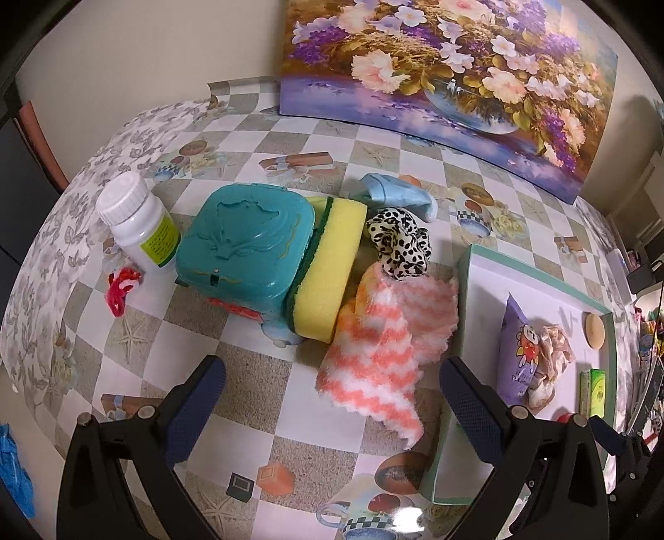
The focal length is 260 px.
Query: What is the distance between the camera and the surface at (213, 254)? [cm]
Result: 14 centimeters
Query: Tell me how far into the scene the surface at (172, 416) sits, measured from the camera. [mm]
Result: 62 millimeters
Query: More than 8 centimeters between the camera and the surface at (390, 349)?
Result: Yep
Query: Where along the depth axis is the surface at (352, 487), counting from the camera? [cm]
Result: 15 centimeters
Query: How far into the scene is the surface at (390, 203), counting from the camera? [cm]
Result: 19 centimeters
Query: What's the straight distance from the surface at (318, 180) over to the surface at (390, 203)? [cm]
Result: 13 centimeters
